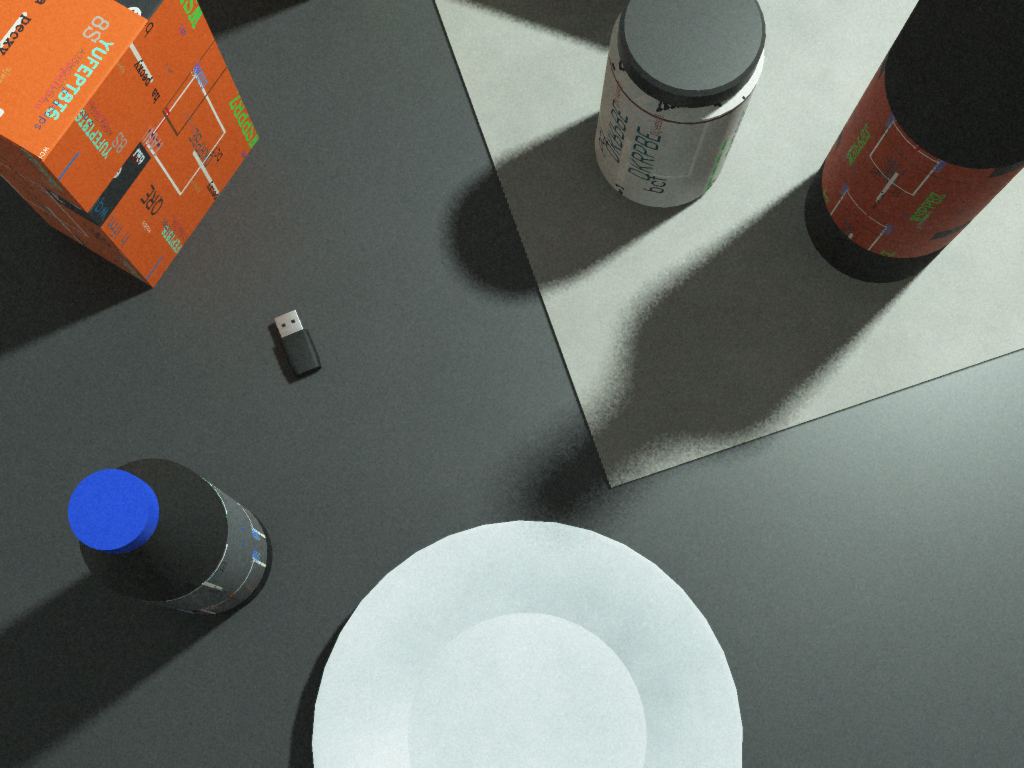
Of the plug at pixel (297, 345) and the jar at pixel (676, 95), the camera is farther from the plug.
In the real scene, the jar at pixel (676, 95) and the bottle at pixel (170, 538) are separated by 0.282m, point to point.
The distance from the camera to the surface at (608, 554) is 0.621m.
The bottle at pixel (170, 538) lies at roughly 0.494m from the camera.
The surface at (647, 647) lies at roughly 0.619m from the camera.
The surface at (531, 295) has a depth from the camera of 0.670m.
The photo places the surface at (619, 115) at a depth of 0.601m.
